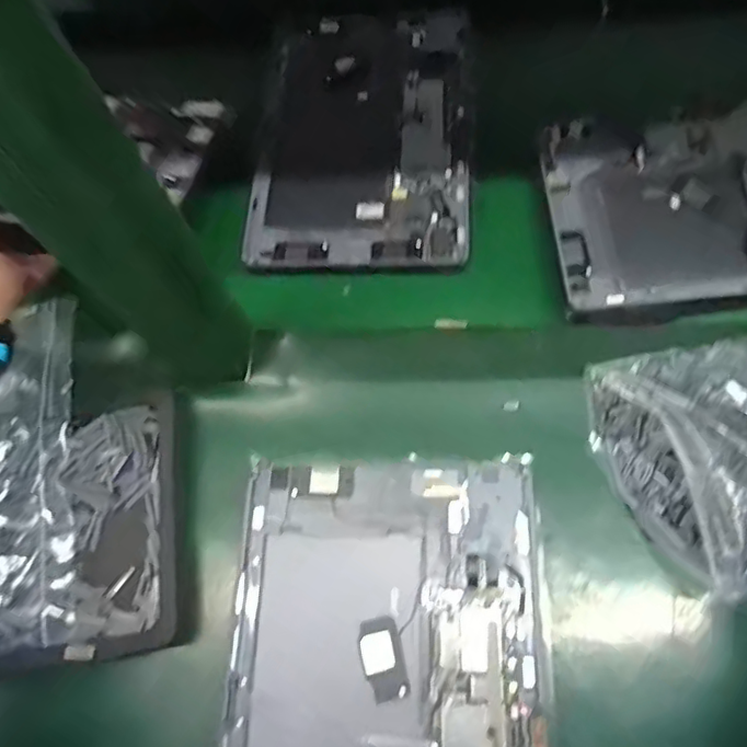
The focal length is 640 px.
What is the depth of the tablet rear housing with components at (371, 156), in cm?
50.7
